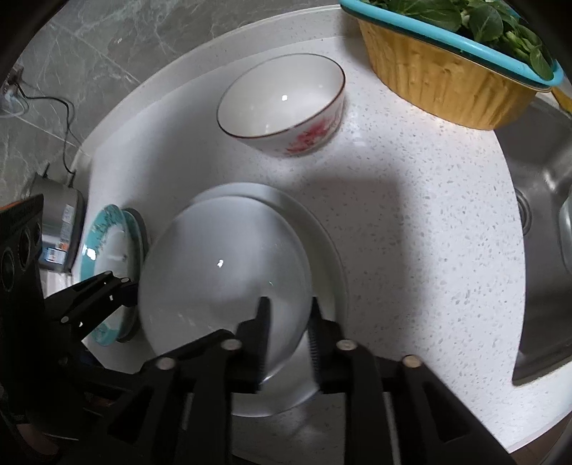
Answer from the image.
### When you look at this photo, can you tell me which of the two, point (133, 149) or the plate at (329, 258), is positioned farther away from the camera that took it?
Point (133, 149)

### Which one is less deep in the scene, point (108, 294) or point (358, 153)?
Point (108, 294)

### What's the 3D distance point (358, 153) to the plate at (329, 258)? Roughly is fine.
11 cm

